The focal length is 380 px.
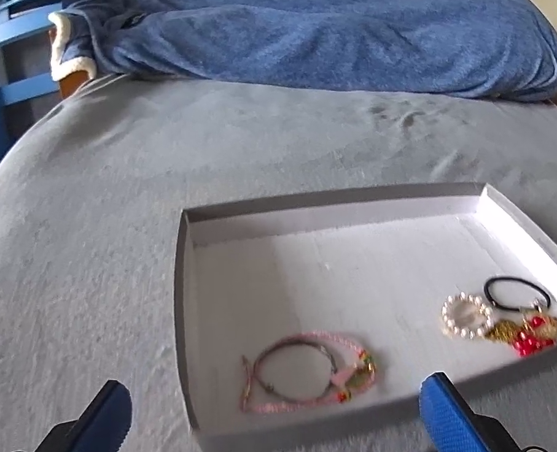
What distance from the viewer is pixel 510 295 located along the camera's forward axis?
0.258m

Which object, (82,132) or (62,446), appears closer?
(62,446)

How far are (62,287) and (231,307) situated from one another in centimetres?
14.1

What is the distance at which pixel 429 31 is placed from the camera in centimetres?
85.8

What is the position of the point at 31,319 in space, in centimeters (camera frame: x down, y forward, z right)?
(6.3, 23.2, -18.4)

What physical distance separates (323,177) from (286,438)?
1.029 feet

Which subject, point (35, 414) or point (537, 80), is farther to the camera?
point (537, 80)

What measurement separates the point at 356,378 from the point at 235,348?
7.6 centimetres

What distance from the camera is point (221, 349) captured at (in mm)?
222

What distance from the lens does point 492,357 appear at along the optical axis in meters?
0.211

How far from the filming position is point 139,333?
0.764 ft

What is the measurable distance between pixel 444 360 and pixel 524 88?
93.7cm

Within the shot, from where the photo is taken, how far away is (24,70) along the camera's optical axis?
140.9 centimetres

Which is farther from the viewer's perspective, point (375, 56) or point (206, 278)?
point (375, 56)

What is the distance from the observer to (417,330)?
23.5 centimetres

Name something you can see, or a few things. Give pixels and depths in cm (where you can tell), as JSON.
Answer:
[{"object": "pearl bracelet", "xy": [466, 316]}, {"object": "blue blanket", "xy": [339, 34], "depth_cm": 82.7}, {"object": "black hair tie", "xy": [518, 292]}, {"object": "shallow white tray", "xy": [277, 267], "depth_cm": 28.9}]

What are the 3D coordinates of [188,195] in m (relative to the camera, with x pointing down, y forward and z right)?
(-0.033, 0.386, -0.093)

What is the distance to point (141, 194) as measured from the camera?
0.388 m
